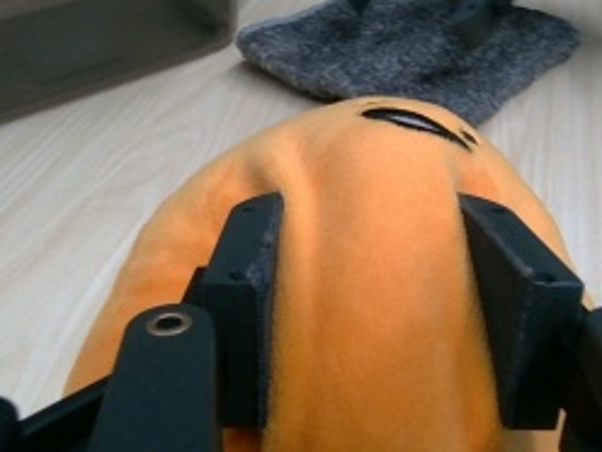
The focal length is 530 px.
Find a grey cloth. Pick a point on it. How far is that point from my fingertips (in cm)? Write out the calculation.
Where the fingertips would meet: pixel (368, 232), depth: about 11.2 cm
Grey cloth: pixel (389, 52), depth: about 28.7 cm
Forward = object depth - fingertip depth = 28.7 - 11.2 = 17.5 cm
Right of the fingertips: about 2.8 cm
Down from the fingertips: about -8.8 cm
Distance = sqrt(forward^2 + right^2 + down^2) = sqrt(17.5^2 + 2.8^2 + (-8.8)^2) = 19.8 cm
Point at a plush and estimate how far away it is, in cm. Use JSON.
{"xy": [382, 416], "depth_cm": 7.8}
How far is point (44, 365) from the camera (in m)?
0.184
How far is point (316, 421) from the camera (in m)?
0.080
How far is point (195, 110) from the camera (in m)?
0.290
